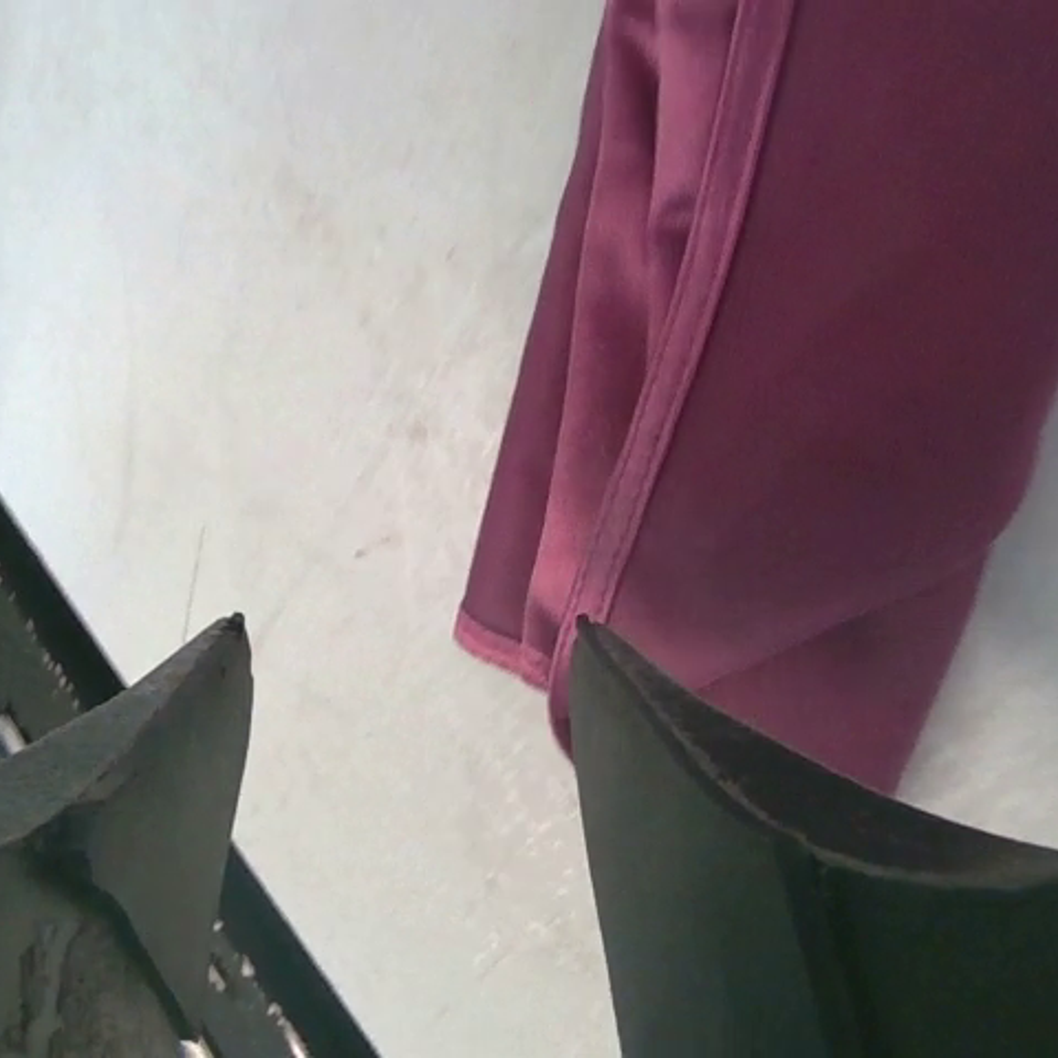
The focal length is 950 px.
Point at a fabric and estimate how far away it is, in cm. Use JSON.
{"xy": [854, 164], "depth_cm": 13.3}
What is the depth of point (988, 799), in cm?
15.9
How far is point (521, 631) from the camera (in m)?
0.198
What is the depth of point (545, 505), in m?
0.190
